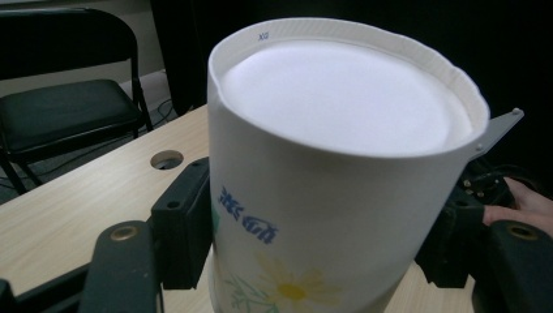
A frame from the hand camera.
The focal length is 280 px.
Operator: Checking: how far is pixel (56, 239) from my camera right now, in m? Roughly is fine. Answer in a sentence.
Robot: The camera is separated from pixel (56, 239) by 0.32 m.
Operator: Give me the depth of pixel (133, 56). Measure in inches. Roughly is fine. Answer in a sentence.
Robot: The camera is separated from pixel (133, 56) by 36 in.
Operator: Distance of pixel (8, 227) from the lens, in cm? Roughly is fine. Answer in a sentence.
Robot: In camera coordinates, pixel (8, 227) has a depth of 33 cm.
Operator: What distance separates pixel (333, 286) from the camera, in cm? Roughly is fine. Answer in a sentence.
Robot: The depth of pixel (333, 286) is 6 cm.
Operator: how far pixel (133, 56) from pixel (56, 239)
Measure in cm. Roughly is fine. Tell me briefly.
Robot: Straight-line distance, pixel (133, 56) to pixel (56, 239): 75 cm.
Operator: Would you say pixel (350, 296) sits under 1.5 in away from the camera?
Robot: Nope
